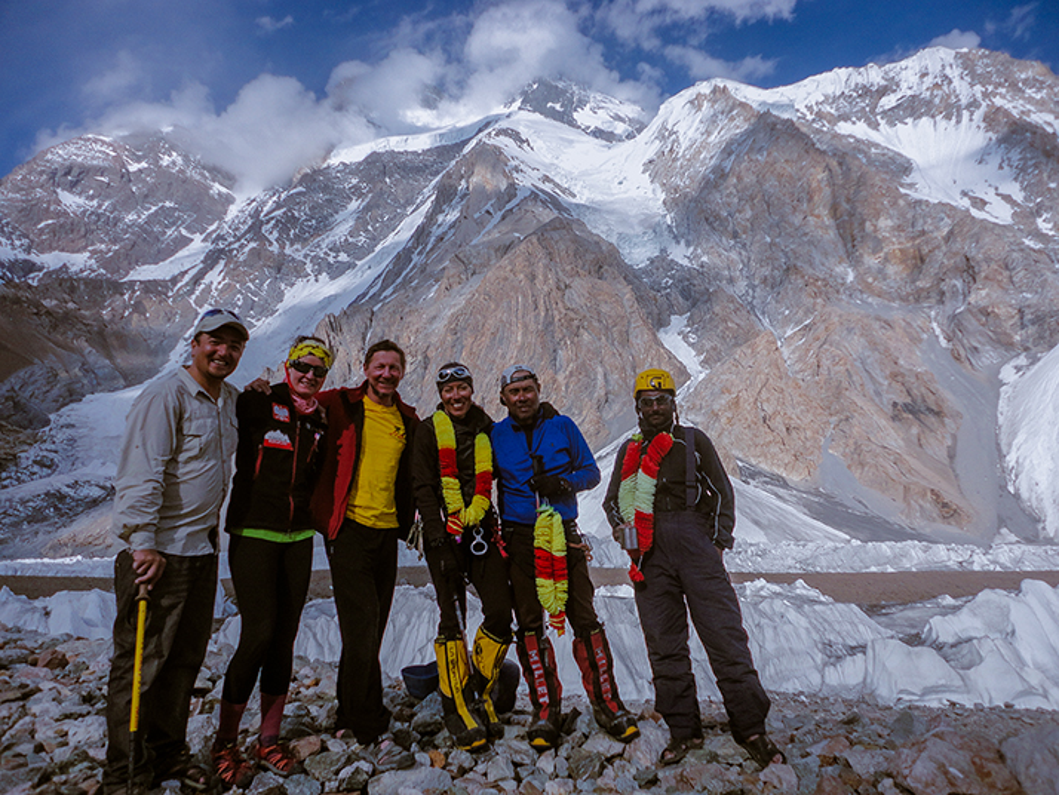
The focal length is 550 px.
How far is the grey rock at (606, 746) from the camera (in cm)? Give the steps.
Edge pixels: (589, 736), (620, 755)
Actual size ≈ 22.5 cm
Size in the image = √((620 - 589)² + (755 - 736)²) = 36 px
Distance from the camera = focal length × actual size / size in the image = 550 × 22.5 / 36 = 343.8 cm
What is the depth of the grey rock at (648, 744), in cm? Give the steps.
Edge pixels: (657, 724), (635, 766)
Actual size ≈ 29.7 cm
Size in the image = √((657 - 635)² + (766 - 724)²) = 47 px
Distance from the camera = focal length × actual size / size in the image = 550 × 29.7 / 47 = 347.6 cm
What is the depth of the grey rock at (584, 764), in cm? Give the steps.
Edge pixels: (568, 764), (605, 764)
Actual size ≈ 21.7 cm
Size in the image = 605 - 568 = 37 px
Distance from the camera = focal length × actual size / size in the image = 550 × 21.7 / 37 = 322.6 cm
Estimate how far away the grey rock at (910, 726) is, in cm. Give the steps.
Edge pixels: (905, 708), (905, 741)
Actual size ≈ 22.1 cm
Size in the image = 741 - 708 = 33 px
Distance from the camera = focal length × actual size / size in the image = 550 × 22.1 / 33 = 368.3 cm
